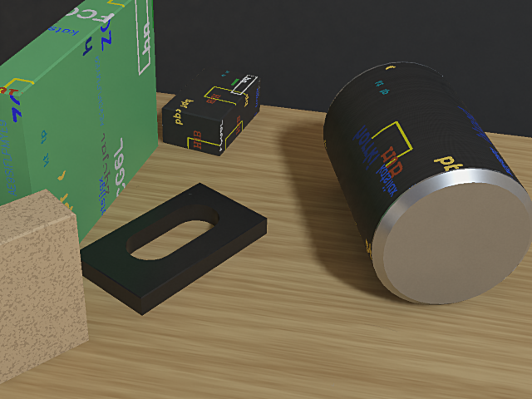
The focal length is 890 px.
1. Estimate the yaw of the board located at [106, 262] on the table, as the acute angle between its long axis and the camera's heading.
39°
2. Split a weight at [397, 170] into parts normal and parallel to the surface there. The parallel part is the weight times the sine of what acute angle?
43°
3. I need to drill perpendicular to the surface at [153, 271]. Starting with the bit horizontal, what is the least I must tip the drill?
90°
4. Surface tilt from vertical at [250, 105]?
0°
